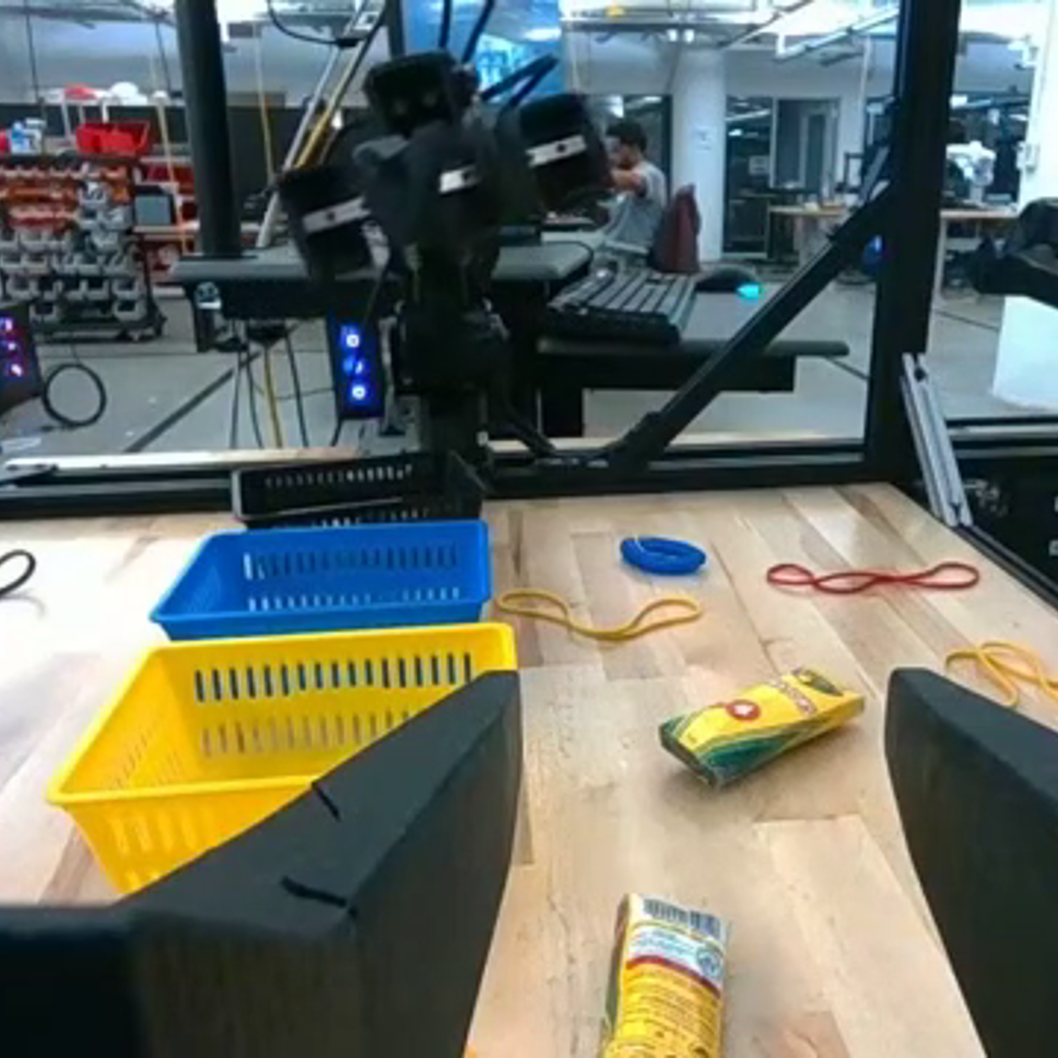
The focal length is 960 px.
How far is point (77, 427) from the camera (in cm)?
453.4
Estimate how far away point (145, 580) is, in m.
0.606
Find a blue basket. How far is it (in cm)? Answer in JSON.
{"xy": [274, 583], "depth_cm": 53.2}
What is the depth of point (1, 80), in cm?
427.8
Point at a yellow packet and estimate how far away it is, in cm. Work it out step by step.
Pixel: (671, 938)
Opposite edges: (611, 975), (720, 978)
Apparent size = √((720 - 611)² + (978 - 975)²) = 109 px
Actual size ≈ 3.2 cm
Distance = focal length · actual size / apparent size = 960 · 3.2 / 109 = 28.2 cm
